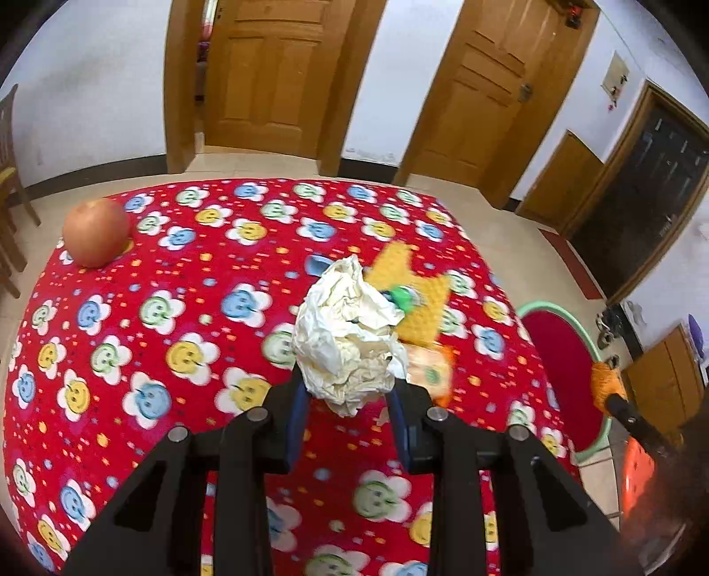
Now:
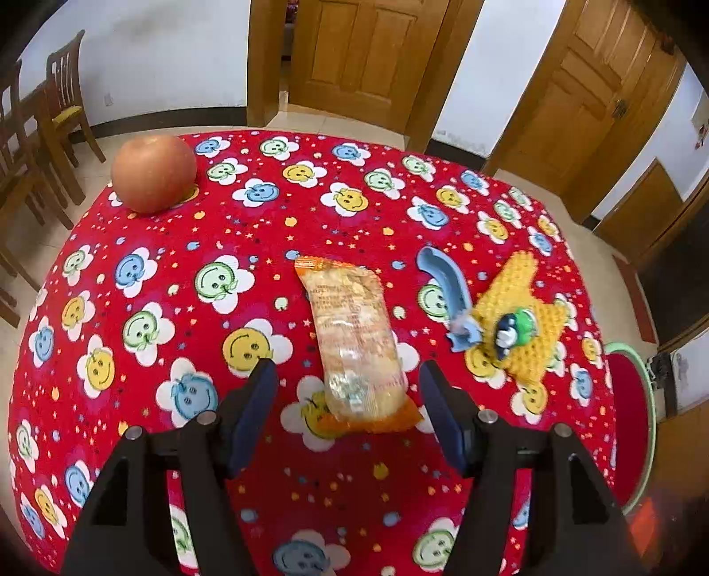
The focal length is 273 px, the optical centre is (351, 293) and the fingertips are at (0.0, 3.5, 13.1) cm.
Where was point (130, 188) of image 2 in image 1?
[81, 248]
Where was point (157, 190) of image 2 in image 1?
[101, 246]
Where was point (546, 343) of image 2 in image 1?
[434, 310]
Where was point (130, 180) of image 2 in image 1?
[79, 241]
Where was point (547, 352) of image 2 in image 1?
[438, 317]
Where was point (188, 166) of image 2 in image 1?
[123, 224]
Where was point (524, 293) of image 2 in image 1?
[402, 274]
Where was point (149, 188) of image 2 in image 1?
[95, 245]
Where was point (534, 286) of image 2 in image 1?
[421, 268]
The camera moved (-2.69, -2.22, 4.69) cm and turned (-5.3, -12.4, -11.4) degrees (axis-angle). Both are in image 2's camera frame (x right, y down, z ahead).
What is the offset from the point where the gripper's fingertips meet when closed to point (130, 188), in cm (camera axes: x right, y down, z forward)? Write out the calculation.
In image 1: (81, 248)
Lens distortion: too large to triangulate
Depth ≈ 14.5 cm
Right of the camera ≈ -16.8 cm
Down from the camera ≈ -7.9 cm
Offset = (right, down, depth) - fingertips = (-16.8, -7.9, 14.5) - (0.0, 3.5, 13.1) = (-16.8, -11.4, 1.4) cm
Between the fingers? no
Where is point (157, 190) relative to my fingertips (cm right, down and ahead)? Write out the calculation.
In image 1: (101, 246)
Lens distortion: too large to triangulate
Depth ≈ 15.7 cm
Right of the camera ≈ -14.7 cm
Down from the camera ≈ -7.8 cm
Offset = (right, down, depth) - fingertips = (-14.7, -7.8, 15.7) - (0.0, 3.5, 13.1) = (-14.7, -11.3, 2.6) cm
Between the fingers? no
